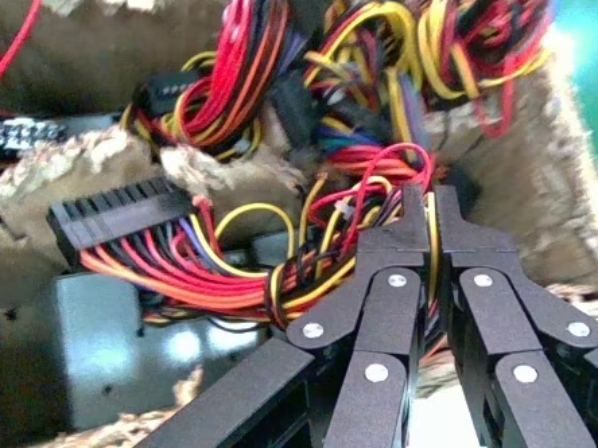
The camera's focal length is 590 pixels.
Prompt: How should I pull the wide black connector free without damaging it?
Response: Hold it by its plastic body rather than tugging on its wires, and ease any tangled cables away first.

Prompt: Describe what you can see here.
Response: A black robotic gripper reaches into bundles of red, yellow, orange and black cables lying among torn brown cardboard-like compartments.

Prompt: does point <166, 176> exceed 90 millimetres in distance from the camera
True or false?
Response: True

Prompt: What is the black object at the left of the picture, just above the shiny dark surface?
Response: It is a wide, multi-pin plastic cable connector with colourful wires coming out of it.

Prompt: Estimate how far from the lens point <392, 393> is. In mm, please. A rough figure will do.
Response: The estimated depth of point <392, 393> from the camera is 84 millimetres.

Prompt: What's the depth to the point at <127, 338> (mm)? A rough figure will do.
Response: From the lens, the point at <127, 338> is about 243 millimetres away.

